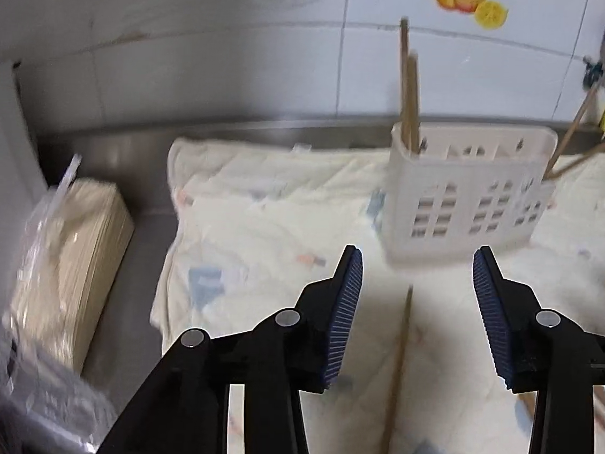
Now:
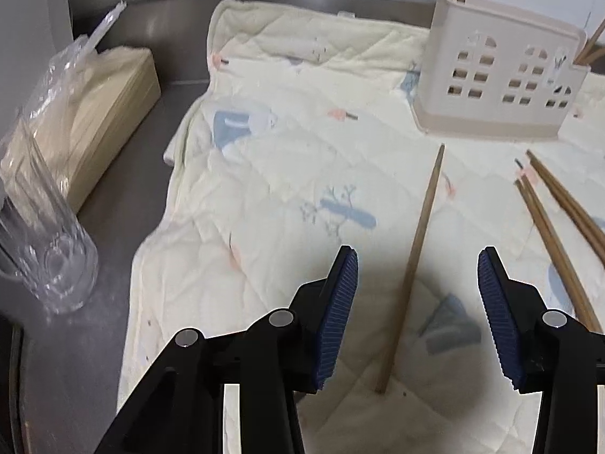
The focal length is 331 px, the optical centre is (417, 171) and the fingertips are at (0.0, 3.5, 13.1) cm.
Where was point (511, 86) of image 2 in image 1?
[476, 219]
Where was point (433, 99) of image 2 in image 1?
[398, 243]
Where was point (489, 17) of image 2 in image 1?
[446, 167]
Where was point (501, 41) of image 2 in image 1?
[462, 184]
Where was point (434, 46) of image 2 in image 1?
[394, 191]
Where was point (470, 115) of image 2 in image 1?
[436, 250]
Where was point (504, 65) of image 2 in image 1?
[467, 203]
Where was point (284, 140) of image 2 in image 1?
[257, 297]
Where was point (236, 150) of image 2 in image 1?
[215, 311]
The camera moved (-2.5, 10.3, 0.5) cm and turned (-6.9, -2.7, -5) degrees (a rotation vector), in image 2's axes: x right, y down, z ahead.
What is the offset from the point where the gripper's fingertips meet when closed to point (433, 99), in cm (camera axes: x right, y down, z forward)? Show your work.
Same point in image 1: (398, 243)
Lens distortion: small
Corrected for the turn = (398, 243) rotated by (6.9, 2.7, 5) degrees = (409, 201)
Parallax in y = 201 - 99 = 102 px
Pixels from centre = 201 - 171 = 30 px
Depth = (focal length · move down - pixels from centre · move ahead) / parallax = (331 · 10.3 - 30 · 0.5) / 102 = (3409.3 - 15) / 102 = 3394.3 / 102 = 33.3 cm
Right of the camera = (x - centre x) · depth / focal length = (433 - 417) · 33.3 / 331 = 1.6 cm
Down from the camera = (y - centre y) · depth / focal length = (99 - 171) · 33.3 / 331 = -7.2 cm
From the fingertips = (right, down, depth) - fingertips = (1.6, -7.2, 33.3) - (0.0, 3.5, 13.1) = (1.6, -10.7, 20.2) cm
Would closing now pinch that exact spot? no
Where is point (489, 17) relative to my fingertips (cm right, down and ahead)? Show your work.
Same point in image 1: (446, 167)
Lens distortion: too large to triangulate
Estimated depth ≈ 27.0 cm
Right of the camera ≈ 6.5 cm
Down from the camera ≈ -13.8 cm
From the fingertips = (right, down, depth) - fingertips = (6.5, -13.8, 27.0) - (0.0, 3.5, 13.1) = (6.5, -17.3, 13.9) cm
Would closing now pinch that exact spot? no
